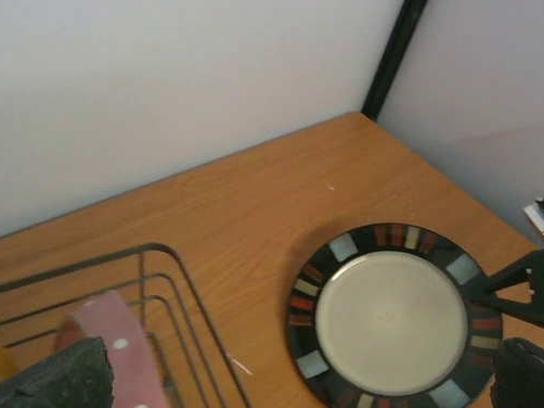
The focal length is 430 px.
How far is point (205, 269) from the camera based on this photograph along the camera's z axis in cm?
50.2

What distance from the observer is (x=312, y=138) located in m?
0.724

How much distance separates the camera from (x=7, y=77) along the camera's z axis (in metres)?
0.389

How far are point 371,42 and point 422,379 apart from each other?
1.778ft

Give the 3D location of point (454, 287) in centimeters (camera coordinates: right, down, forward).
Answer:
(19.8, 9.0, 44.7)

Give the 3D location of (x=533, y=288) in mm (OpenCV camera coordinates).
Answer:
(244, 78, 379)

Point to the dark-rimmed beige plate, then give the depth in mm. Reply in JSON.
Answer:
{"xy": [391, 322], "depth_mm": 452}

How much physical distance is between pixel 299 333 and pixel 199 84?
32.2 cm

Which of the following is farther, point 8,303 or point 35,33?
point 8,303

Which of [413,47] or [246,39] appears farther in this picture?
[413,47]

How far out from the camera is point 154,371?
9.01 inches

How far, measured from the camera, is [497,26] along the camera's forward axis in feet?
2.045

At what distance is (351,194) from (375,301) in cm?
21.1

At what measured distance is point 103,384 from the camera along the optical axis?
94 millimetres

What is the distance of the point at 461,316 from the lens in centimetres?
43.0

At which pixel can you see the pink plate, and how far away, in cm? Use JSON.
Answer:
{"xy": [126, 382], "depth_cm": 22.4}

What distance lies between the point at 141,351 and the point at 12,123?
300 mm

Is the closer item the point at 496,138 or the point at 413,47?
the point at 496,138

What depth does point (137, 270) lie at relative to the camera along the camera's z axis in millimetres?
485
